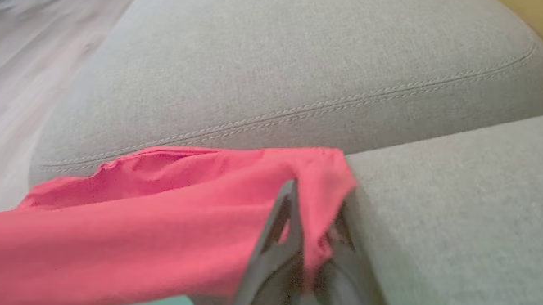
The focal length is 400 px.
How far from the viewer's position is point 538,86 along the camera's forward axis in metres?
0.353

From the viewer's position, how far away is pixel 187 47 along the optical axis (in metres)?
0.459

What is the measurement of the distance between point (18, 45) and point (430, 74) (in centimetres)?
228.0

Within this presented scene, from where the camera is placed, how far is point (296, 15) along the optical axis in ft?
1.494

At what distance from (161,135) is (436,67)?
0.256 metres

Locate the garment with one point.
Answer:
(25, 257)

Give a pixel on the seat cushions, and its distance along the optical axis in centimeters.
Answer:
(311, 29), 42.5 centimeters

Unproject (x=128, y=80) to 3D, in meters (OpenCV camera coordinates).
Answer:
(-0.152, -0.077, 0.444)

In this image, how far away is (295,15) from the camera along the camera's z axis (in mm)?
453

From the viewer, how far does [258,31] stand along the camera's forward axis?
44.4cm

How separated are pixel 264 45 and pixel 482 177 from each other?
0.279 m

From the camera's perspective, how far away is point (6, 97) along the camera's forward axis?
1546 millimetres

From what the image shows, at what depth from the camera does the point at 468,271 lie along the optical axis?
0.499 feet

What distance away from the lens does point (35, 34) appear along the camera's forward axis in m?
2.171

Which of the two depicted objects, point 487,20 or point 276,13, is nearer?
point 487,20

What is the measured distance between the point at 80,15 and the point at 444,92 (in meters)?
2.403

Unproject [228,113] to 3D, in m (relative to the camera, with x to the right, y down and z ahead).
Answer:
(-0.039, -0.036, 0.372)

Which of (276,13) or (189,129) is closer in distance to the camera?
(189,129)

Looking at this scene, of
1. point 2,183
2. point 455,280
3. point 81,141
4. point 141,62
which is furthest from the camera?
point 2,183
